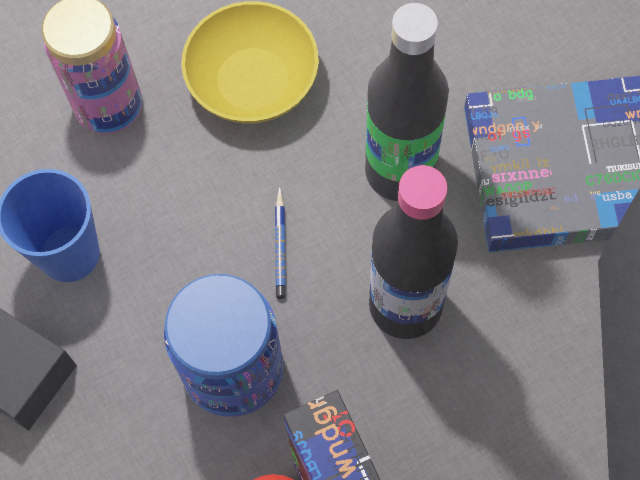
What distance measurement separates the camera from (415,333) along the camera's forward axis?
0.929 meters

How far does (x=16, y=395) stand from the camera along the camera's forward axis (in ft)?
2.904

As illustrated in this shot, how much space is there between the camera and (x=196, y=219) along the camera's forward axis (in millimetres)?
983

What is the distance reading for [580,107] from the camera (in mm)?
982

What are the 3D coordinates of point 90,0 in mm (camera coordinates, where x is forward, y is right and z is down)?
(910, -178, -186)

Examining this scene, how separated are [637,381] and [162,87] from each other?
50.3cm

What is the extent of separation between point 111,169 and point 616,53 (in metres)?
0.452

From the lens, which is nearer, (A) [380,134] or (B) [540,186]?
(A) [380,134]

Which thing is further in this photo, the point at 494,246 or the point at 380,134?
the point at 494,246

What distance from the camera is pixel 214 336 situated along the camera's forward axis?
2.689 ft

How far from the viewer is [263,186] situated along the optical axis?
992 millimetres

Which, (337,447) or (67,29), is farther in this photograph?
(67,29)

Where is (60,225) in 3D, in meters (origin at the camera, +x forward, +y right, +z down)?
(0.973, -0.215, -0.012)

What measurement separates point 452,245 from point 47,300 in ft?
1.151

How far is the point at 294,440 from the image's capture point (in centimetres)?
74.4

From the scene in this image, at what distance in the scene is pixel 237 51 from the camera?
1036mm

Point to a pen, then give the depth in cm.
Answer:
[280,248], 96.3 cm

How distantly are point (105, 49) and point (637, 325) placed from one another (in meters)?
0.448
